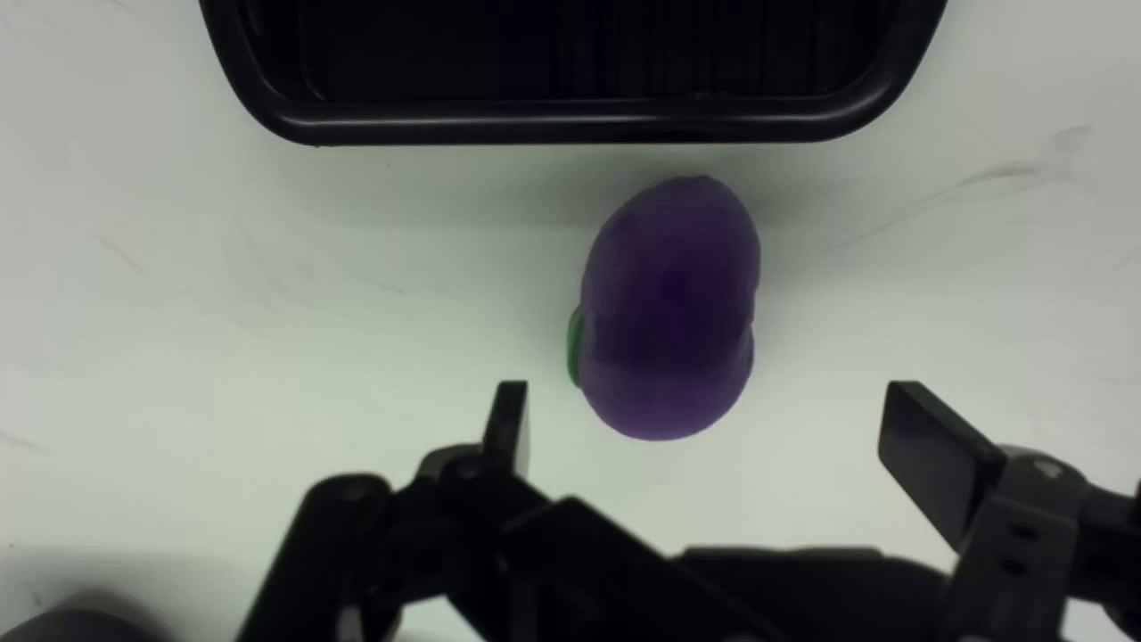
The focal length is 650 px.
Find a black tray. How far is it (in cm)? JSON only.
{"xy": [358, 72], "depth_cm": 24.8}
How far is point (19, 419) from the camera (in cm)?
29.4
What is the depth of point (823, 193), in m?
0.238
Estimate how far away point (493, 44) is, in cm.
24.0
